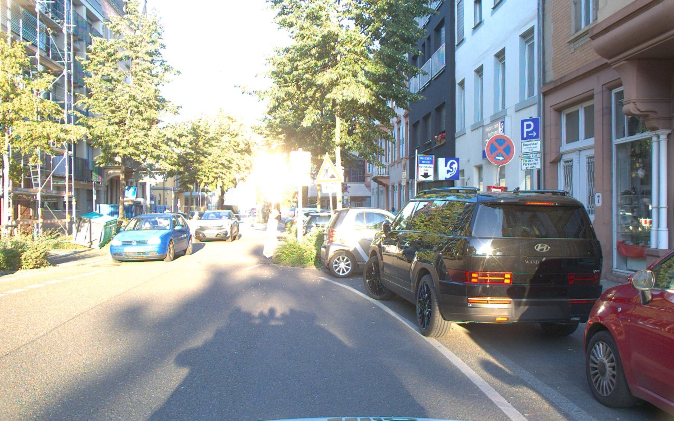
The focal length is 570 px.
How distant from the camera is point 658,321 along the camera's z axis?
13.0 ft

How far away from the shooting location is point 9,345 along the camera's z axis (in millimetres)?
6332

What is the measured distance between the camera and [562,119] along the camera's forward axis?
14.6m

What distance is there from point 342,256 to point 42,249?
8420 mm

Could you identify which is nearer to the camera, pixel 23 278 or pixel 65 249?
pixel 23 278

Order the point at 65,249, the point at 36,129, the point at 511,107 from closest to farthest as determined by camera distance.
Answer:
the point at 36,129 → the point at 511,107 → the point at 65,249

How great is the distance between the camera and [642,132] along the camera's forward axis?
11.3 m

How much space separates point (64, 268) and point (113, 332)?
32.1 feet

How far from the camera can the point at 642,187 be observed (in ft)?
40.6

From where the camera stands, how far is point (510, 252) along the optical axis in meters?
6.06

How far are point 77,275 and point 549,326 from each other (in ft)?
36.1

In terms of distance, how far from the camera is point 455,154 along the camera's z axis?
23.4 m

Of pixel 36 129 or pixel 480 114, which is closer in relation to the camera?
pixel 36 129

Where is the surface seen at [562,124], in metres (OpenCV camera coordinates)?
(5.66, -2.04, 14.59)

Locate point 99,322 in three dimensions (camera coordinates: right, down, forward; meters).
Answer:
(-3.24, 1.47, 7.56)

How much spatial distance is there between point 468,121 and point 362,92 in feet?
22.3

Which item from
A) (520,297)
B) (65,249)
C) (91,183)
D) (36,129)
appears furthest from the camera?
(91,183)

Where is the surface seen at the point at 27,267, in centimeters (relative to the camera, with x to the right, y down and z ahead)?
(-828, 151, 1491)

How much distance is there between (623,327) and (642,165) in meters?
9.18

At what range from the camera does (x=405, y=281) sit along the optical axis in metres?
8.03

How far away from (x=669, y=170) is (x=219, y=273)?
9649 millimetres

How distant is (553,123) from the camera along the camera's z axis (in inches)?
576

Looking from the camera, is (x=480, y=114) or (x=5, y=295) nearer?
(x=5, y=295)
